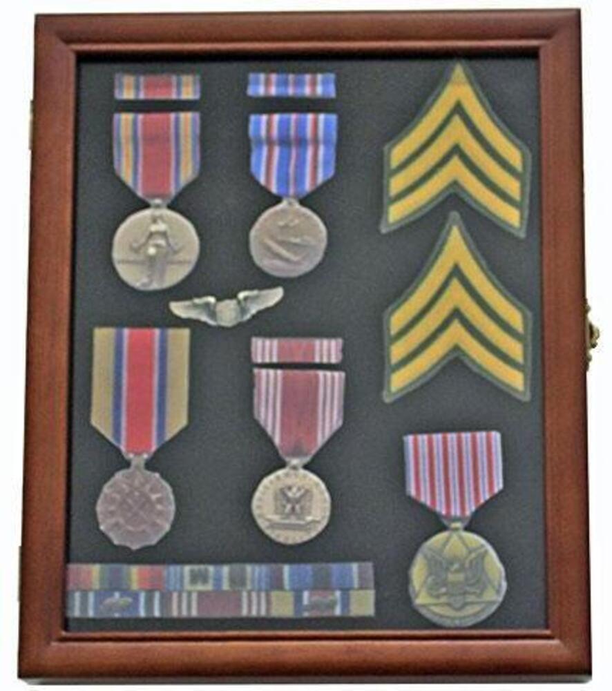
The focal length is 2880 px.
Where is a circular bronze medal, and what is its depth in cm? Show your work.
Location: (456, 579)
Edges: (451, 528), (463, 627)
Size in the image = √((463 − 451)² + (627 − 528)²) = 100 px
True size ≈ 3.6 cm
Depth = focal length × true size ÷ size in the image = 2880 × 3.6 ÷ 100 = 103.7 cm
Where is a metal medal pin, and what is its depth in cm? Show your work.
Location: (138, 425)
Edges: (134, 549), (142, 329)
Size in the image = √((142 − 134)² + (549 − 329)²) = 220 px
True size ≈ 8.0 cm
Depth = focal length × true size ÷ size in the image = 2880 × 8.0 ÷ 220 = 104.7 cm
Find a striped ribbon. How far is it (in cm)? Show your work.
Location: (219, 605)
Edges: (68, 605), (373, 602)
Size in the image = √((373 − 68)² + (605 − 602)²) = 305 px
True size ≈ 10.9 cm
Depth = focal length × true size ÷ size in the image = 2880 × 10.9 ÷ 305 = 102.9 cm
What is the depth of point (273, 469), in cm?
104.2
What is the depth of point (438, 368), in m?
1.046
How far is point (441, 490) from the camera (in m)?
1.038
